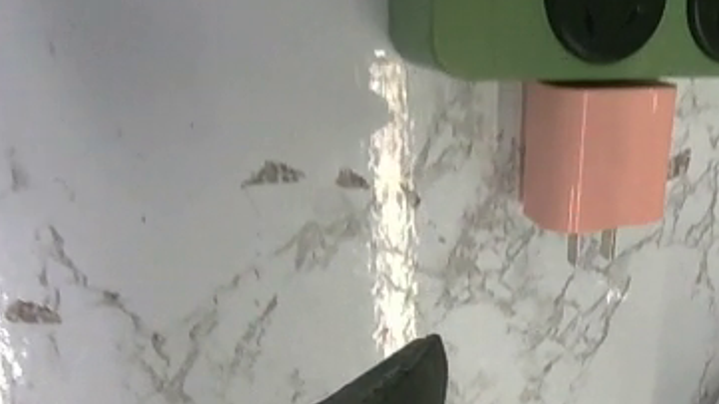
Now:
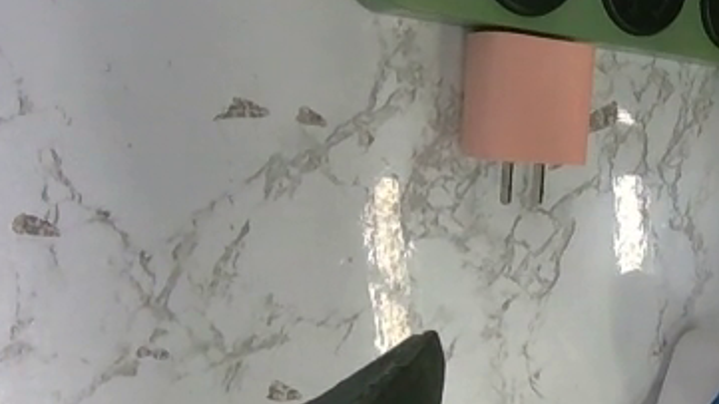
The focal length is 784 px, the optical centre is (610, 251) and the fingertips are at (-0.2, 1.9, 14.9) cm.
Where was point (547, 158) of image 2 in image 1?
[619, 222]
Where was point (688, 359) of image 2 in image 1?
out of view
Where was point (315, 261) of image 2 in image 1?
[348, 334]
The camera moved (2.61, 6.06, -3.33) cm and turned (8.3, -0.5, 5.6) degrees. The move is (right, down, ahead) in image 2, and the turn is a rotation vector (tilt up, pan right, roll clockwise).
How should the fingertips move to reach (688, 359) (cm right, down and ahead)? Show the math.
Match in image 1: out of view, so can't triangulate
Depth by eye ~ 33.7 cm
Right of the camera = (x - centre x) * depth / focal length = (688 - 610) * 33.7 / 784 = 3.4 cm
Down from the camera = (y - centre y) * depth / focal length = (359 - 251) * 33.7 / 784 = 4.6 cm
From the fingertips = (right, down, depth) - fingertips = (3.4, 4.6, 33.7) - (-0.2, 1.9, 14.9) = (3.6, 2.7, 18.8) cm
Would the fingertips close on that exact spot? no
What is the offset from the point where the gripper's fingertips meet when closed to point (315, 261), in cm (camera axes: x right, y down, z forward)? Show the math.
Match in image 1: (348, 334)
Lens distortion: small
Without the rotation = (348, 334) rotated by (-8.3, 0.5, -5.6) degrees = (363, 477)
Shift in y = 477 - 261 = 216 px
Pixels from centre = 477 - 251 = 226 px
Depth = (focal length * move down - pixels from centre * move ahead) / shift = (784 * 6.06 - 226 * (-3.33)) / 216 = (4751.04 - (-752.58)) / 216 = 5503.62 / 216 = 25.5 cm
Right of the camera = (x - centre x) * depth / focal length = (315 - 610) * 25.5 / 784 = -9.6 cm
Down from the camera = (y - centre y) * depth / focal length = (261 - 251) * 25.5 / 784 = 0.3 cm
From the fingertips = (right, down, depth) - fingertips = (-9.6, 0.3, 25.5) - (-0.2, 1.9, 14.9) = (-9.4, -1.6, 10.6) cm
Would the fingertips close on that exact spot? no
